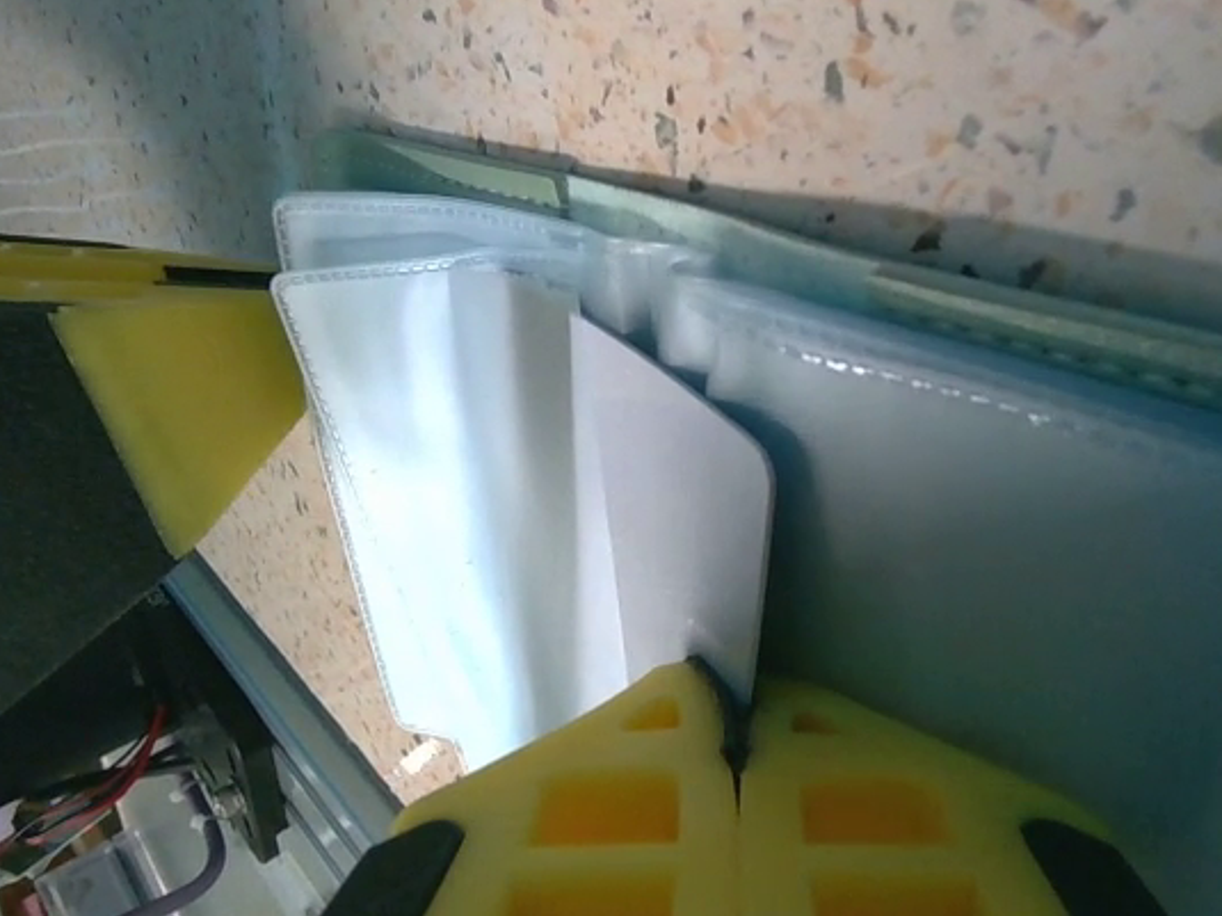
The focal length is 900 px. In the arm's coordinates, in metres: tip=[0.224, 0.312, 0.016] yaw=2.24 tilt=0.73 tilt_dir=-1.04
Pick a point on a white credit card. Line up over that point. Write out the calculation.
White credit card: pixel (668, 521)
Spot straight below the gripper: (799, 676)
Error right in the picture ≈ -0.012 m
Error up in the picture ≈ 0.019 m
Picture right, in the arm's axes = (cos(yaw), sin(yaw)) = (cos(2.24), sin(2.24)) = (-0.620, 0.784)
Picture up, in the arm's axes = (-sin(yaw), cos(yaw)) = (-0.784, -0.620)
Move = error right × picture right + error up × picture up = -0.012 × (-0.620, 0.784) + 0.019 × (-0.784, -0.620) = (-0.007, -0.021) m
Target = tip + move = (0.224, 0.312) + (-0.007, -0.021) = (0.217, 0.291) m
Distance to move = √((-0.007)² + (-0.021)²) = 0.022 m
Lined up to begin with (within 0.02 m)? 0.022 ≥ 0.02, so no
